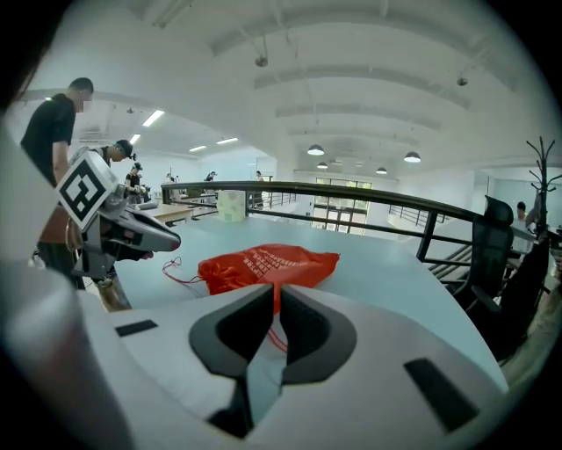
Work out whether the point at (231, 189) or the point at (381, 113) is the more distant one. The point at (381, 113).
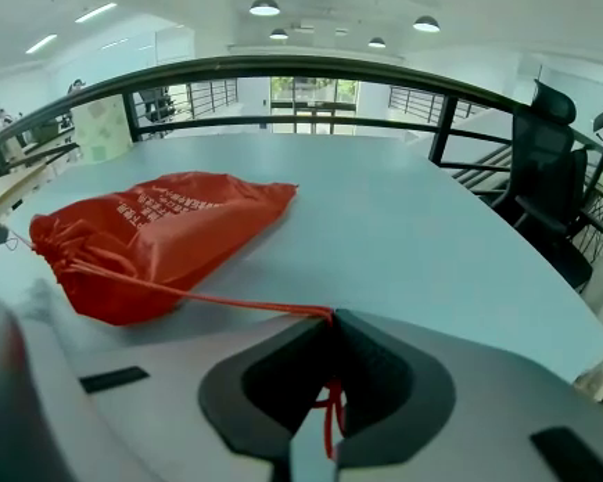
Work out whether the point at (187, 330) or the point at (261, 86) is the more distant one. The point at (261, 86).
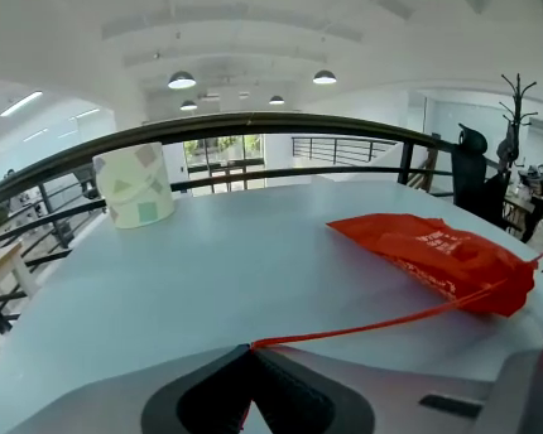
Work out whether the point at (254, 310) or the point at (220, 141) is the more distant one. The point at (220, 141).
